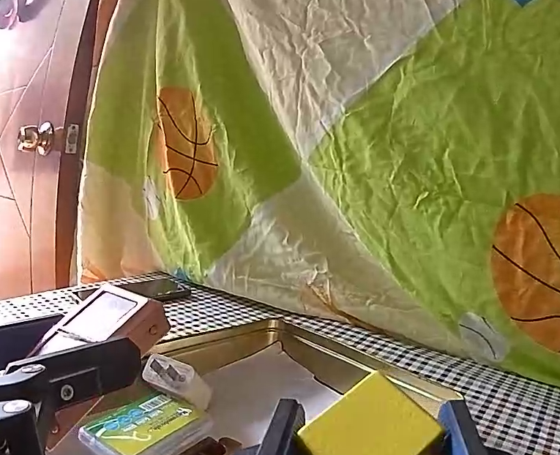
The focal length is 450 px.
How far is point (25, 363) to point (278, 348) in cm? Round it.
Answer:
~31 centimetres
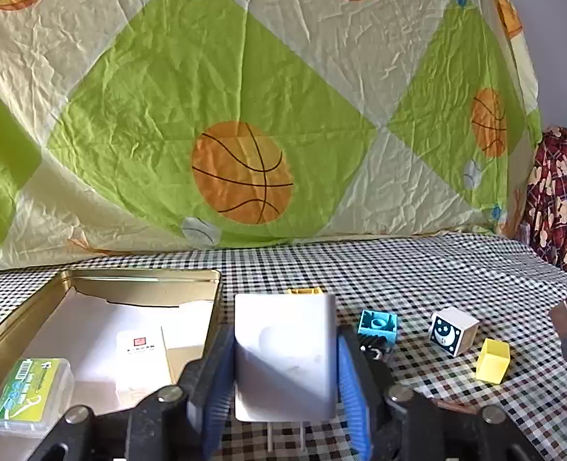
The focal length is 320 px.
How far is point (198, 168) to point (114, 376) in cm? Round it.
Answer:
~31 centimetres
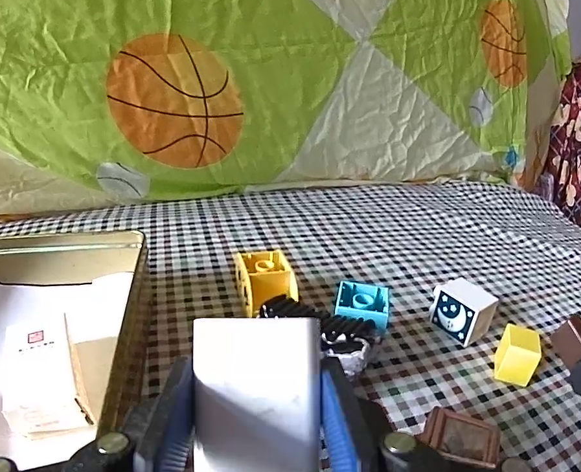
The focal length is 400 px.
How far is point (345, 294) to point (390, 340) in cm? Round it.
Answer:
~5 centimetres
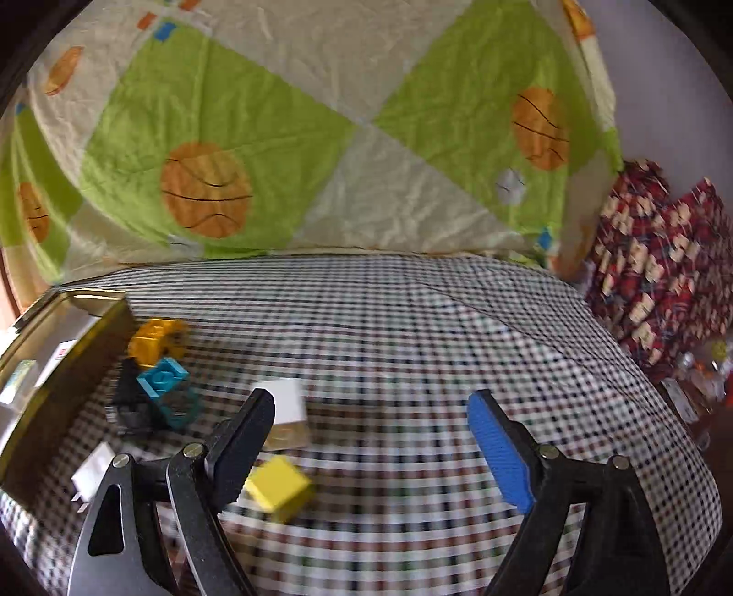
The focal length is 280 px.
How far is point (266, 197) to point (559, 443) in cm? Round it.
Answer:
~45 centimetres
